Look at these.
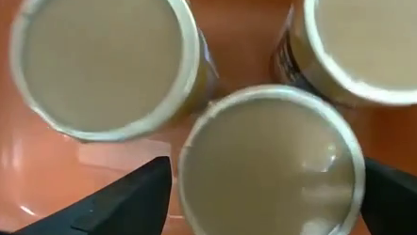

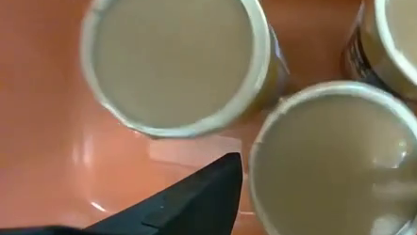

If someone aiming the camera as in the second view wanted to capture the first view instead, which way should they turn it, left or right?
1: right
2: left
1

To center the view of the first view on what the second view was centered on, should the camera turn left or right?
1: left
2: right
1

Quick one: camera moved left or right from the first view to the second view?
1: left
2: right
1

